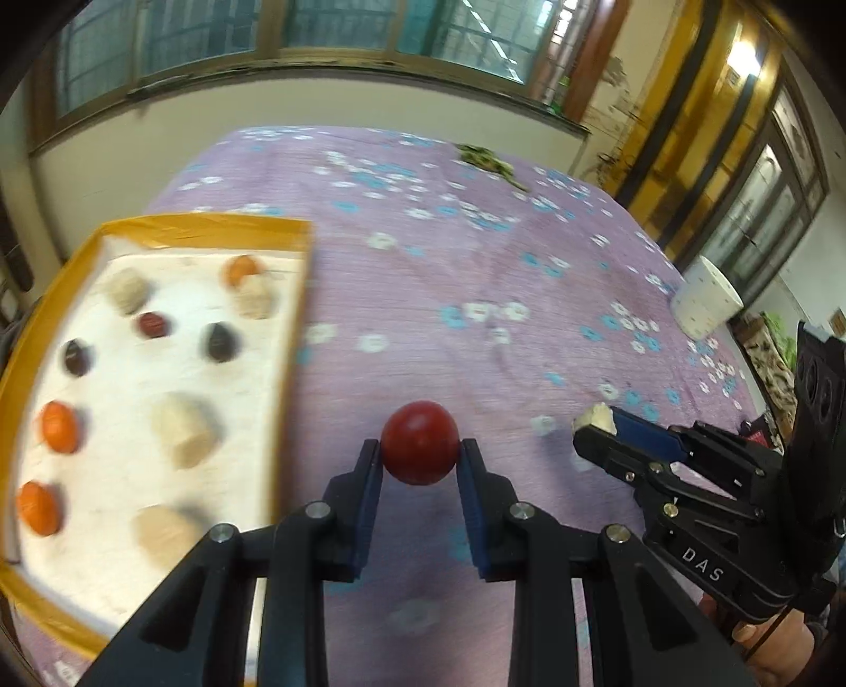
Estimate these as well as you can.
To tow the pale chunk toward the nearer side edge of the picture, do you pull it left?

no

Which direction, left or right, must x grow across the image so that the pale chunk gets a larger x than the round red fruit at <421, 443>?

right

